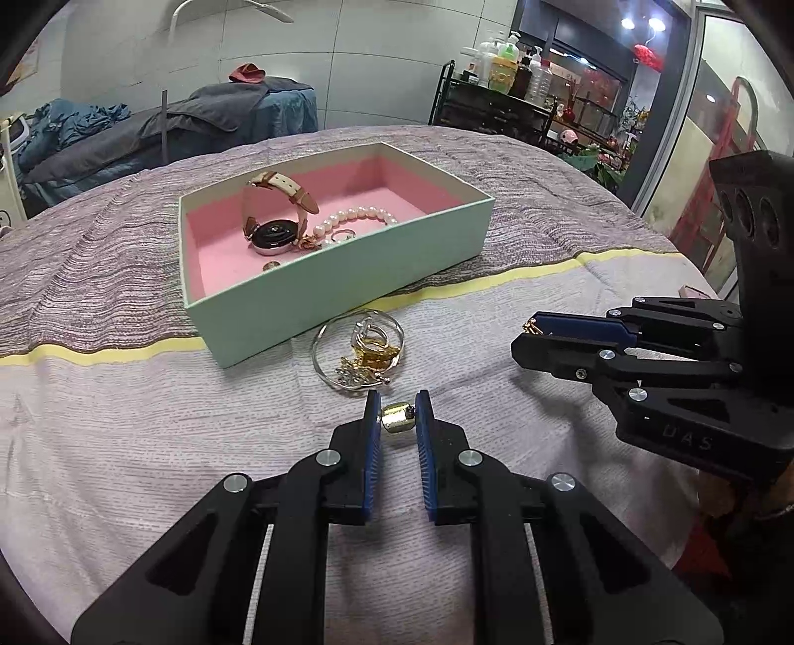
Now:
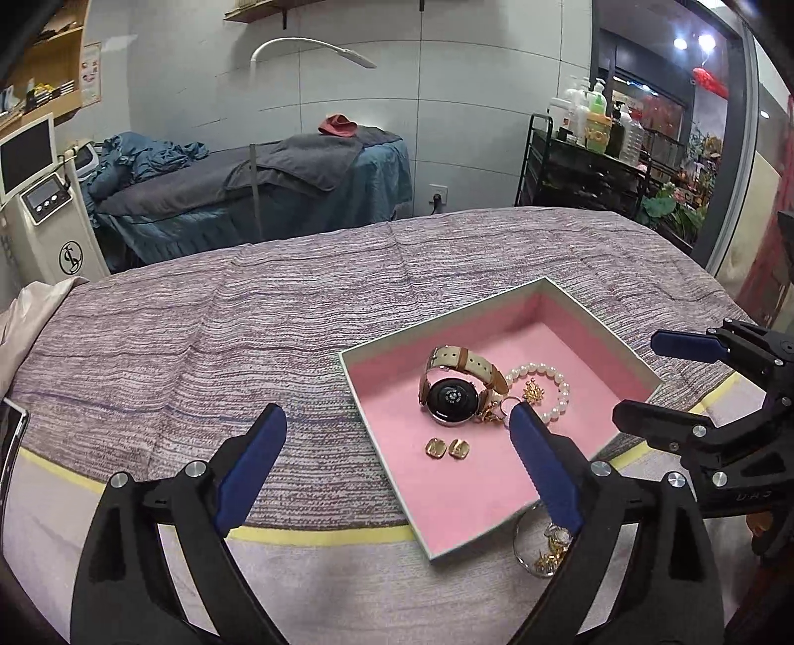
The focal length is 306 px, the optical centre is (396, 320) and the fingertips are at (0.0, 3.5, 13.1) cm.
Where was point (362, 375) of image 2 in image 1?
[201, 221]
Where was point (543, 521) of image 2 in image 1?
[349, 331]
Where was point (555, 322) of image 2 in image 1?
[396, 184]
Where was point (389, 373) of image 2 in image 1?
[227, 221]
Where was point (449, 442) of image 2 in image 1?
[264, 264]
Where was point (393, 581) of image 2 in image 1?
[182, 387]
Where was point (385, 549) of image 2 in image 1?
[184, 356]
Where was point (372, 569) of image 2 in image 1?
[167, 374]
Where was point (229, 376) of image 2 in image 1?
[106, 249]
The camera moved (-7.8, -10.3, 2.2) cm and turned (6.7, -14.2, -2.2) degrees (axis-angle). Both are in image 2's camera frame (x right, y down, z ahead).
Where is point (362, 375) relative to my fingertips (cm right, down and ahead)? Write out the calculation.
Same point in image 1: (201, 221)
Lens distortion: too large to triangulate
Depth by eye ≈ 22.9 cm
Right of the camera = (x − centre x) × depth / focal length = (362 − 396) × 22.9 / 306 = -2.5 cm
Down from the camera = (y − centre y) × depth / focal length = (375 − 320) × 22.9 / 306 = 4.1 cm
From the fingertips = (right, down, depth) − fingertips = (-2.5, 4.1, 22.9) − (0.0, 3.5, 13.1) = (-2.5, 0.6, 9.8) cm
Between the fingers? no
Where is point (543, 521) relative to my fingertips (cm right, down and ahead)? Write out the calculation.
Same point in image 1: (349, 331)
Lens distortion: too large to triangulate
Depth by eye ≈ 14.9 cm
Right of the camera ≈ 9.5 cm
Down from the camera ≈ 13.0 cm
From the fingertips = (right, down, depth) − fingertips = (9.5, 13.0, 14.9) − (0.0, 3.5, 13.1) = (9.5, 9.5, 1.8) cm
Between the fingers? no
